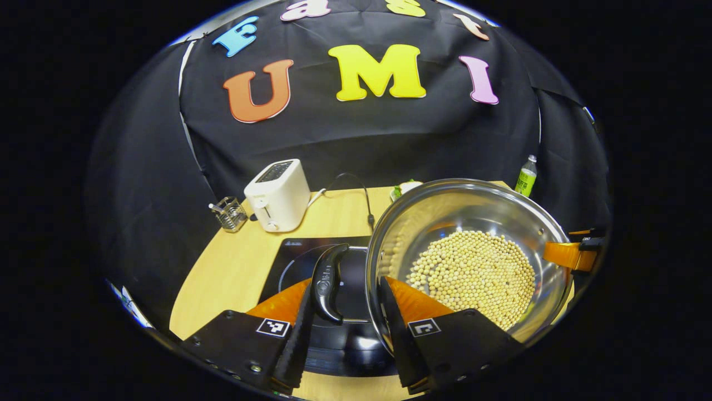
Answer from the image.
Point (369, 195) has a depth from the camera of 60.1cm.
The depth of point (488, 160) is 63.4cm.
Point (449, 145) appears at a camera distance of 61.7cm.
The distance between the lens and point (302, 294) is 10.4cm.
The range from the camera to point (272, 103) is 51.4cm.
